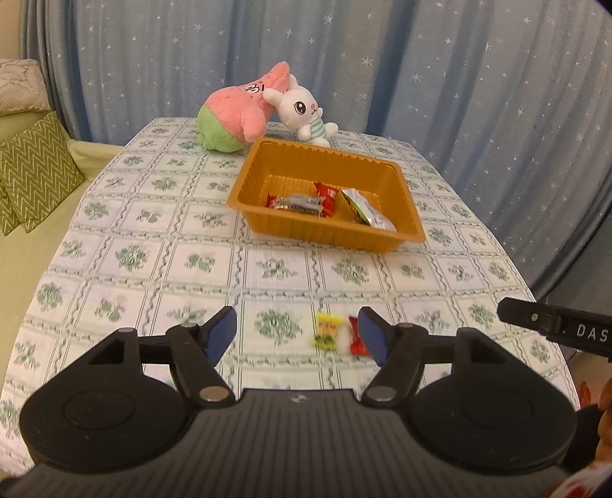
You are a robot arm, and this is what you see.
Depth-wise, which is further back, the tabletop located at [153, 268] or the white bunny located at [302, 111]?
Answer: I think the white bunny.
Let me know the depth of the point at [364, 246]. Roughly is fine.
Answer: It's 41 centimetres away.
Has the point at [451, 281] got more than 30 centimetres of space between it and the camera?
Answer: yes
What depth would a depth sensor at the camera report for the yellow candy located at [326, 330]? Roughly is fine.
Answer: Looks like 30 centimetres.
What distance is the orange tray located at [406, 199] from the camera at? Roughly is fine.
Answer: About 43 centimetres.
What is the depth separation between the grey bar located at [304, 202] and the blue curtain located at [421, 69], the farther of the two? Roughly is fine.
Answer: The blue curtain located at [421, 69] is farther by 34 centimetres.
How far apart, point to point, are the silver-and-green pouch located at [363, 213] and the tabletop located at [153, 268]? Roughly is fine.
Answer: I get 31 centimetres.
